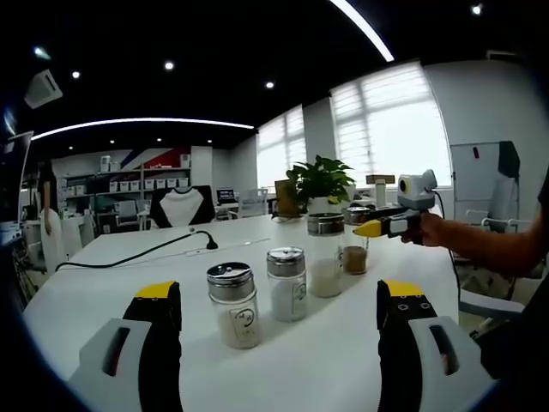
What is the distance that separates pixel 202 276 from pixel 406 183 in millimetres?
436

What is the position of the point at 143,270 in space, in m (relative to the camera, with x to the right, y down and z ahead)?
(-0.318, 0.154, 0.311)

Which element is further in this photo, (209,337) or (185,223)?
(185,223)

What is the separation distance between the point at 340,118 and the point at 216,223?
97.54 inches

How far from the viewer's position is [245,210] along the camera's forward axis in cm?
251.9

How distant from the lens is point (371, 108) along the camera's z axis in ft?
6.81

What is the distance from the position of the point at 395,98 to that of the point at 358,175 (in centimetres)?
128.2

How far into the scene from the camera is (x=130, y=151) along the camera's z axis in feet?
11.97

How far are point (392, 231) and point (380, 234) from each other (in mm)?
23

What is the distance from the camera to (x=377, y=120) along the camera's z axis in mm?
2044

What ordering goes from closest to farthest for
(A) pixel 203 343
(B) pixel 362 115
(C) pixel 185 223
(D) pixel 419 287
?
(A) pixel 203 343, (D) pixel 419 287, (C) pixel 185 223, (B) pixel 362 115

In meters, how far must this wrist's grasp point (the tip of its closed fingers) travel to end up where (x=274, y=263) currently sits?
0.07

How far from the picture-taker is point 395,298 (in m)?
0.07

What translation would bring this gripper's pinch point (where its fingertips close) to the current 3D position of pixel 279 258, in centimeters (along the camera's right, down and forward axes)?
(0.1, 0.8, 6.5)

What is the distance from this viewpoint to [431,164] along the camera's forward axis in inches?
61.06

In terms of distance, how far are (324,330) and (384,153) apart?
8.048ft

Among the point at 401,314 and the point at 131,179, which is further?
the point at 131,179

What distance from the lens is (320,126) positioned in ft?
9.27

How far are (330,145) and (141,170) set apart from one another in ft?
14.72

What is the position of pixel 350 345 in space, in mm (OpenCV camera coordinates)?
(72, 144, 133)

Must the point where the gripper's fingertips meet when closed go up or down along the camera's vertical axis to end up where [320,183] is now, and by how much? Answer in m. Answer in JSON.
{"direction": "up", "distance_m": 0.166}

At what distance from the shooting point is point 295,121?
130.87 inches

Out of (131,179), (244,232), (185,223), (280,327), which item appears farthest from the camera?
(131,179)

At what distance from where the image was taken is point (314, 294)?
0.25m

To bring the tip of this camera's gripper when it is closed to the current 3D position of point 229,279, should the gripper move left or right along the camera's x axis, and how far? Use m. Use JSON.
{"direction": "left", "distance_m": 0.039}

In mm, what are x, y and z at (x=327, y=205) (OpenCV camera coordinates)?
(249, 4, 938)

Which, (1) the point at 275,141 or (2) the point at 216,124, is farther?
(2) the point at 216,124
